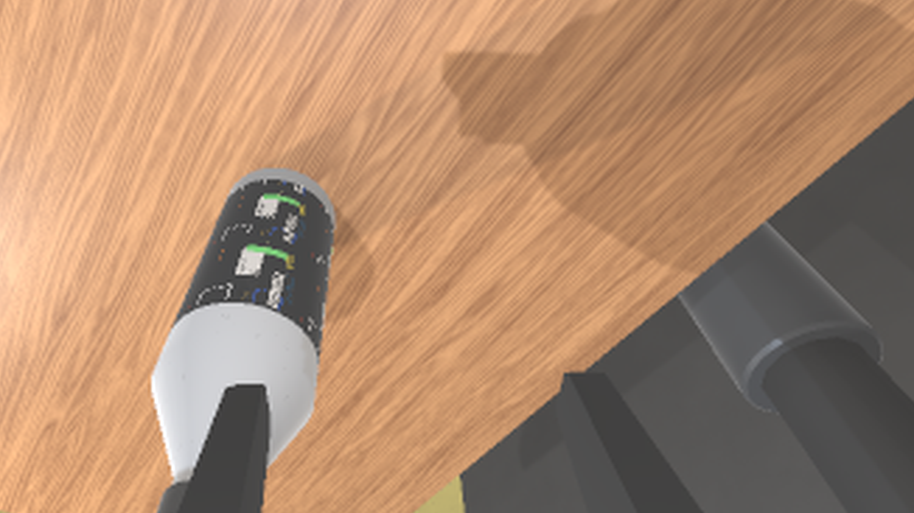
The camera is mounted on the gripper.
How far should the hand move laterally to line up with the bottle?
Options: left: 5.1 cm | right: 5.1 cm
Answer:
left: 5.1 cm
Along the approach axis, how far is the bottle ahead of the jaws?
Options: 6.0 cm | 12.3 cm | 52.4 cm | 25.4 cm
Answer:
12.3 cm
